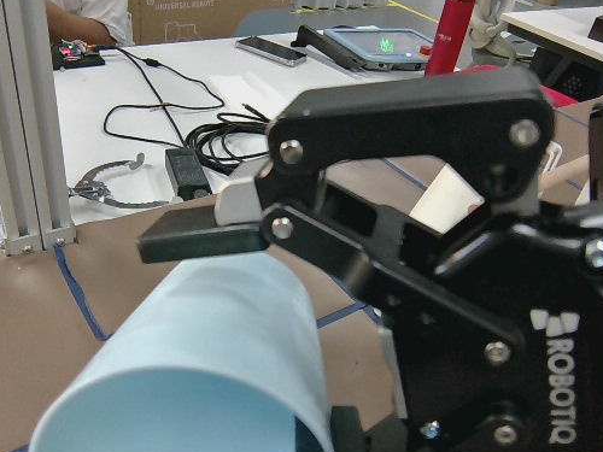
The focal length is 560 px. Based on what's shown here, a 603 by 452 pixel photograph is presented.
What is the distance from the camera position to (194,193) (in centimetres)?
78.6

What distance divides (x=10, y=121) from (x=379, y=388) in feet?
1.278

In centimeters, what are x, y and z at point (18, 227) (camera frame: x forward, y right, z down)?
(52.6, -26.9, 0.1)

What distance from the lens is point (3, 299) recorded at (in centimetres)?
50.4

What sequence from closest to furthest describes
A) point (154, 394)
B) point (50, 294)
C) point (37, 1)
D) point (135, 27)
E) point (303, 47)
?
point (154, 394)
point (37, 1)
point (50, 294)
point (303, 47)
point (135, 27)

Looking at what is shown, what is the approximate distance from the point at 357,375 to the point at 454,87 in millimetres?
407

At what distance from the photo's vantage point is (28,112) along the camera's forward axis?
1.549 feet

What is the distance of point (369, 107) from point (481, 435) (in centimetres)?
8.4

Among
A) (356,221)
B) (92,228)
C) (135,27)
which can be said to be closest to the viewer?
(356,221)

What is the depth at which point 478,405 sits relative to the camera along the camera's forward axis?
0.141m

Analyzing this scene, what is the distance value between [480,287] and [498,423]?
0.034 metres

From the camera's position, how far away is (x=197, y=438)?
0.594ft

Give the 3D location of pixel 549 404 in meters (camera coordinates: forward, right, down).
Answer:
(0.137, 0.060, 0.044)

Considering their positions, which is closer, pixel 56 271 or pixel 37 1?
pixel 37 1

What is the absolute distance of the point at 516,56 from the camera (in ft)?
7.977

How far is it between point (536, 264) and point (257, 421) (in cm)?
10.4

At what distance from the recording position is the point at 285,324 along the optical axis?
16.1 centimetres

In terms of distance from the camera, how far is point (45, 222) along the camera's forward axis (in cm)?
53.9

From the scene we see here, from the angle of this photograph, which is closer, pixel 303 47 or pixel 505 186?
pixel 505 186

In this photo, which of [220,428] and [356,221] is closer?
[356,221]

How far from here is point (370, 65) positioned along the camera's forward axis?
1317 millimetres

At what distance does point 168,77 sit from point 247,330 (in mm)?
1075

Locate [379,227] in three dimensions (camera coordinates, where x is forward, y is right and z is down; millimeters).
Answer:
(157, 22, 0)
